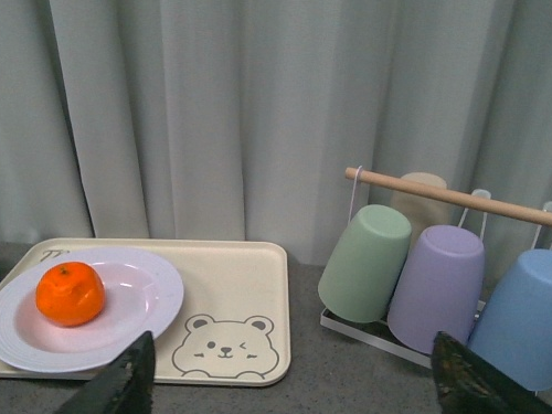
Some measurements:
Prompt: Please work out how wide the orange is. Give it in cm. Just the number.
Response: 7.6

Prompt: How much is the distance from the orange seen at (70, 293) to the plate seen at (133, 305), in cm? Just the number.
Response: 8.4

